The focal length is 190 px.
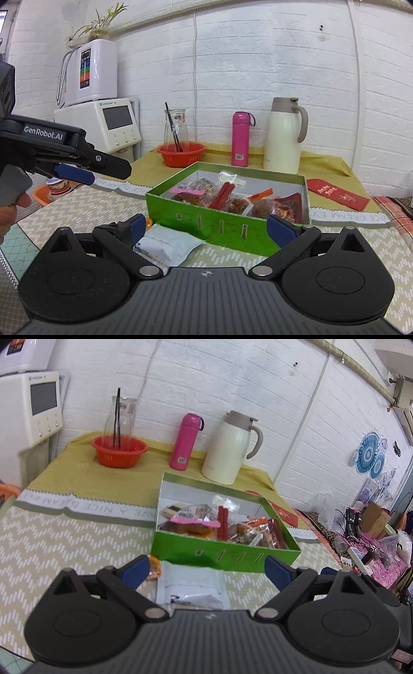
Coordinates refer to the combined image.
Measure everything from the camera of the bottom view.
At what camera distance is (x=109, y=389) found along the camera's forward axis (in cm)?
48.7

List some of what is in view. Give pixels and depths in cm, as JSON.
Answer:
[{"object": "orange basket", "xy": [120, 452], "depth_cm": 45.8}, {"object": "green box", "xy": [224, 555], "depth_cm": 30.6}, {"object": "pink-labelled pack", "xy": [192, 522], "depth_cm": 30.9}, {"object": "white pouch", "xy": [191, 586], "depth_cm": 25.1}, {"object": "pink bottle", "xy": [186, 441], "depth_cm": 60.7}, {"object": "cream thermos jug", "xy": [229, 447], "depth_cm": 61.8}]

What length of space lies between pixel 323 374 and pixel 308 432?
12.32 inches

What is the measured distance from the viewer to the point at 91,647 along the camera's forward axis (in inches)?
1.42

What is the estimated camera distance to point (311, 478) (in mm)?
938

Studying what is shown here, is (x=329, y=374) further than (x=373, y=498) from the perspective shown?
No

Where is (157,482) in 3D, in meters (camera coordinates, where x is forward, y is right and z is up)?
(0.513, -0.154, 0.077)

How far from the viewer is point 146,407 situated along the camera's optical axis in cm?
56.7

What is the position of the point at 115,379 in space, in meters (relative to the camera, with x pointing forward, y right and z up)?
(0.473, -0.329, 0.439)

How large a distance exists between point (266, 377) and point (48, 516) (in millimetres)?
806

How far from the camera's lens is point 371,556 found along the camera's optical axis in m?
0.669

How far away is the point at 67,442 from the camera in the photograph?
0.534 metres

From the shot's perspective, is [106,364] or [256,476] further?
[256,476]

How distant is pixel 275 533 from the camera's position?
0.403 meters

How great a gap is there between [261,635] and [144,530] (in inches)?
13.05

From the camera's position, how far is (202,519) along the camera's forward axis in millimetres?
317

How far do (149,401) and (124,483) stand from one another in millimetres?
322

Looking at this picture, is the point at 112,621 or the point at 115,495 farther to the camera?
the point at 115,495
